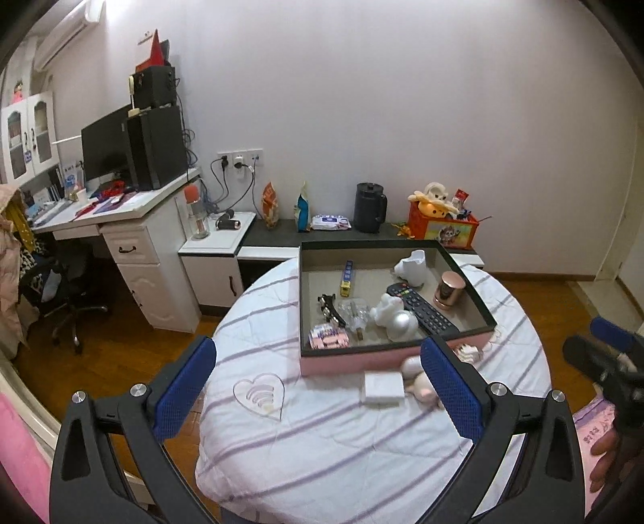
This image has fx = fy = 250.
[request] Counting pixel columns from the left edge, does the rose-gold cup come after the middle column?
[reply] yes
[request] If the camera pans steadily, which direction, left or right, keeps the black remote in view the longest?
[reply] right
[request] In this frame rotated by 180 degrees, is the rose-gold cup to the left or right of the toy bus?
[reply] left
